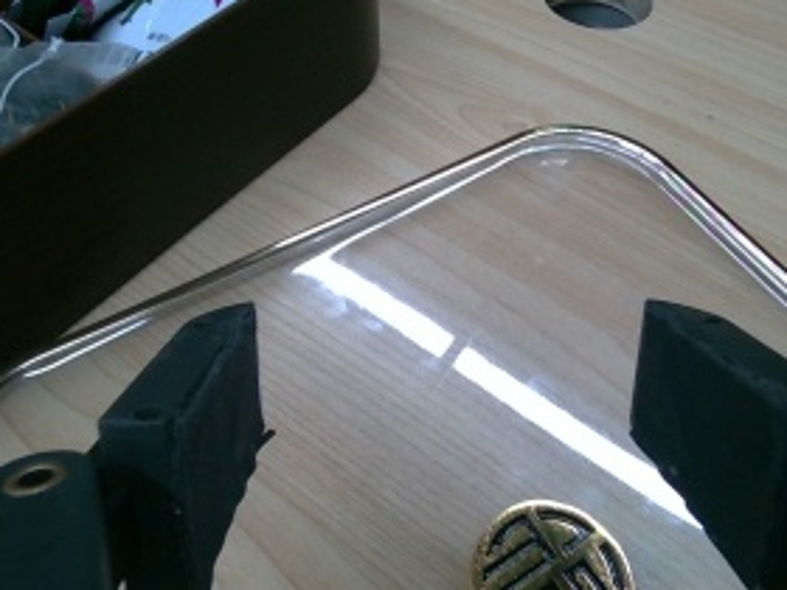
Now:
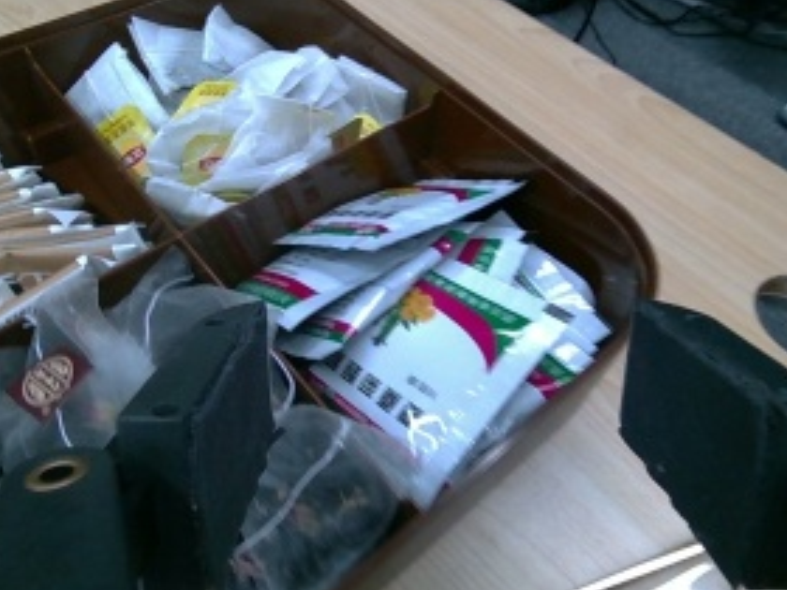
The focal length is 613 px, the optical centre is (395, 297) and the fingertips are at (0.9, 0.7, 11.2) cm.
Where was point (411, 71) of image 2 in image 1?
out of view
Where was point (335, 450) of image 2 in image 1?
[44, 60]
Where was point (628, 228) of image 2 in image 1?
out of view
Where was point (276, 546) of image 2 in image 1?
out of view
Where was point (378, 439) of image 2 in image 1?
[96, 56]
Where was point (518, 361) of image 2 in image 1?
out of view
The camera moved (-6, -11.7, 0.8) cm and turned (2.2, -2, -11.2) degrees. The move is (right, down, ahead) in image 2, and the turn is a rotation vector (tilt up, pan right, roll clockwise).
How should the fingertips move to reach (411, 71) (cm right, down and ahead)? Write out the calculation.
Same point in image 1: out of view, so can't triangulate
Depth: about 26.5 cm
Right of the camera = (x - centre x) * depth / focal length = (411 - 395) * 26.5 / 613 = 0.7 cm
Down from the camera = (y - centre y) * depth / focal length = (71 - 297) * 26.5 / 613 = -9.8 cm
Offset = (right, down, depth) - fingertips = (0.7, -9.8, 26.5) - (0.9, 0.7, 11.2) = (-0.2, -10.5, 15.3) cm
Would the fingertips close on that exact spot? no
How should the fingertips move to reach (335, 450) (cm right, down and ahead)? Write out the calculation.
Same point in image 1: (44, 60)
Lens distortion: small
Without the rotation = (44, 60) rotated by (-2.2, 2, 11.2) degrees = (125, 31)
Parallax in y = 31 - 450 = -419 px
Pixels from centre = 31 - 297 = -266 px
Depth = (focal length * move down - pixels from centre * move ahead) / parallax = (613 * (-11.7) - (-266) * 0.8) / (-419) = (-7172.1 - (-212.8)) / (-419) = -6959.3 / (-419) = 16.6 cm
Right of the camera = (x - centre x) * depth / focal length = (335 - 395) * 16.6 / 613 = -1.6 cm
Down from the camera = (y - centre y) * depth / focal length = (450 - 297) * 16.6 / 613 = 4.1 cm
Offset = (right, down, depth) - fingertips = (-1.6, 4.1, 16.6) - (0.9, 0.7, 11.2) = (-2.5, 3.4, 5.4) cm
Would the fingertips close on that exact spot? no
